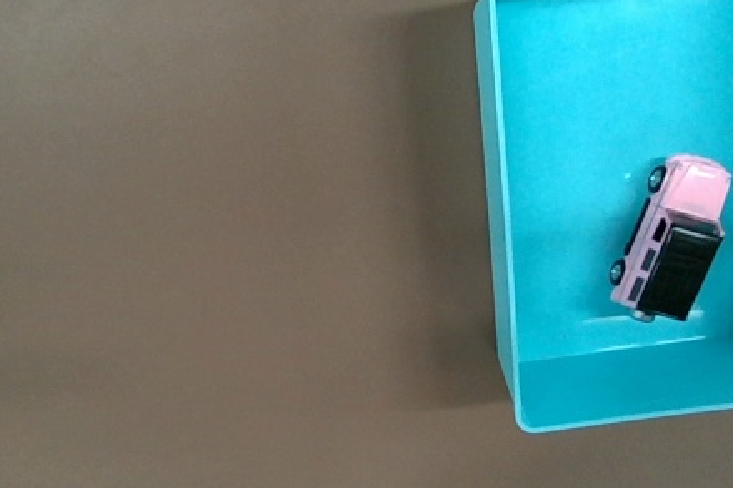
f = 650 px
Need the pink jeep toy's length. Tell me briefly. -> Around 13cm, longest side.
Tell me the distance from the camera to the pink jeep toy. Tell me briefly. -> Estimated at 48cm.
